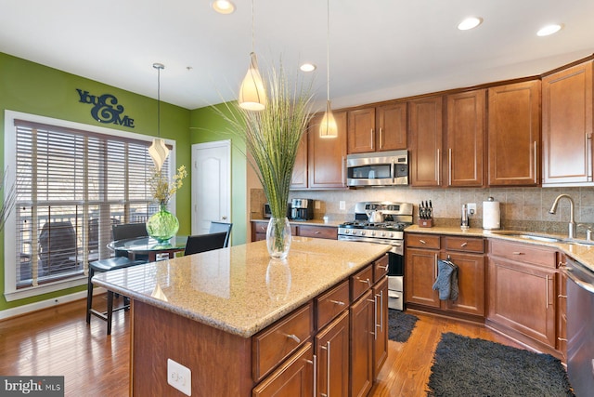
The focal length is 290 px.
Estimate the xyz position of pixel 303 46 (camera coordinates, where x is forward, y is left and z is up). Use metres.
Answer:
(2.73, -0.06, 1.42)

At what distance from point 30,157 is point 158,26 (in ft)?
6.80

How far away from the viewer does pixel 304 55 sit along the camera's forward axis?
9.55 ft

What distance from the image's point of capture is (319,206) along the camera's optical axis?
445 centimetres

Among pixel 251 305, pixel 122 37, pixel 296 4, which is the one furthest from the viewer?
pixel 122 37

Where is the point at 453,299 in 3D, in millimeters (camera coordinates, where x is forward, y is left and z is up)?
(2961, -1575, -1019)

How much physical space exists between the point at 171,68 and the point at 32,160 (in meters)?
1.76

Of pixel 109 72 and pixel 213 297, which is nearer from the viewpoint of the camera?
pixel 213 297

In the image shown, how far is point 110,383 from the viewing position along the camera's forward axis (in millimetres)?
1991

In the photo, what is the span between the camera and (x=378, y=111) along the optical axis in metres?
3.66

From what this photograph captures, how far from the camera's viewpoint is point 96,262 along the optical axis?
9.97ft

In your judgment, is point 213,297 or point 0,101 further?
point 0,101

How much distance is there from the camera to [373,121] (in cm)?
369

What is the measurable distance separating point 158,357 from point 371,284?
1.20 meters

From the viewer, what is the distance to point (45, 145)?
3.23 metres

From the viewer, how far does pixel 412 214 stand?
3.73 m

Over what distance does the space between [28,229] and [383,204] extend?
161 inches

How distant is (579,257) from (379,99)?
270cm

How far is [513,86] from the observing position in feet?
9.55

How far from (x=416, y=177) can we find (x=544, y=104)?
131cm

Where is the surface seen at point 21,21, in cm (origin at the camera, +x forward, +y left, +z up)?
(238, 223, 143)

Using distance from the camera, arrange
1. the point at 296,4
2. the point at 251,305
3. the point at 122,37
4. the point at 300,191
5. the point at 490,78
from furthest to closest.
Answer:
1. the point at 300,191
2. the point at 490,78
3. the point at 122,37
4. the point at 296,4
5. the point at 251,305
